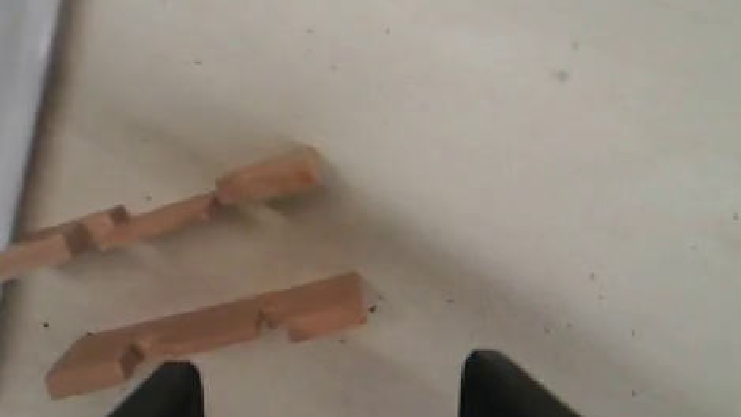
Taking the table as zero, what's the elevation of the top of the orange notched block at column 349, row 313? Measured up from the table, the highest point of the orange notched block at column 349, row 313 is at 2.0 cm.
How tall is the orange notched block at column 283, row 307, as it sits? As it sits, the orange notched block at column 283, row 307 is 1.7 cm tall.
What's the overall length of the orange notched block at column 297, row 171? Judging from the image, the orange notched block at column 297, row 171 is about 2.6 cm long.
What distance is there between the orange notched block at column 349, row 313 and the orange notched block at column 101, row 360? Taking depth into account, the orange notched block at column 349, row 313 and the orange notched block at column 101, row 360 are 6.0 cm apart.
